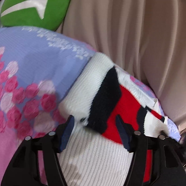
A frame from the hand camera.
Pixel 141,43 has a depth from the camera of 24.8 centimeters.
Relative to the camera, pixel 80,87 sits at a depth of 15.3 centimeters.
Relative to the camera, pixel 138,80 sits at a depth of 35.6 centimeters.
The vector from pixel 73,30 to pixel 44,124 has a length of 33.7 centimeters.
